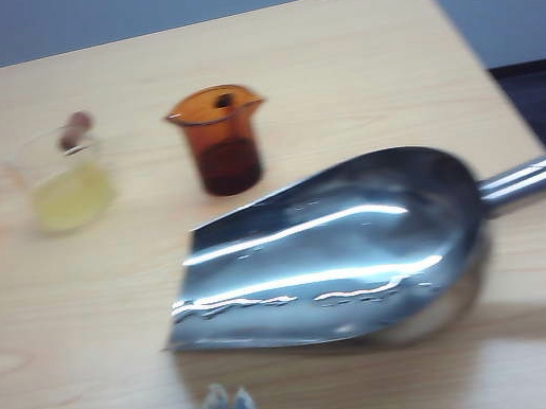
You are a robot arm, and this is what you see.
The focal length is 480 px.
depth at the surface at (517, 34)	183.3 cm
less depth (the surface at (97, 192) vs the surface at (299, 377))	the surface at (299, 377)
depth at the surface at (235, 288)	27.2 cm
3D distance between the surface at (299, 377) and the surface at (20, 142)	43.1 cm
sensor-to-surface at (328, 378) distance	21.8 cm
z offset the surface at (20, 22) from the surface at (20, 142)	121.7 cm
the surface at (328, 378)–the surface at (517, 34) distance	198.0 cm
